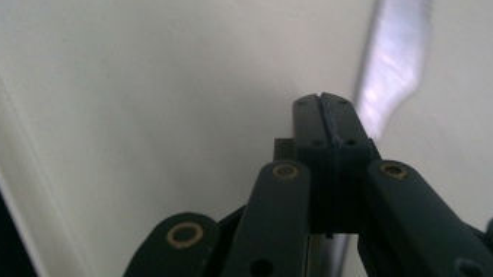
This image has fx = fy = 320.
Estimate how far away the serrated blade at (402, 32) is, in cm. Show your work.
Real size ~ 2.4 cm
Endpoints: (371, 25), (429, 39)
Size in pixels = sqrt((429 - 371)**2 + (39 - 25)**2) = 60 px
Distance from the camera = focal length * real size / size in pixels = 320 * 2.4 / 60 = 12.8 cm
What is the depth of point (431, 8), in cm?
12.9
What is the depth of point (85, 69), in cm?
14.4
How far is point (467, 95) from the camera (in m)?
0.125
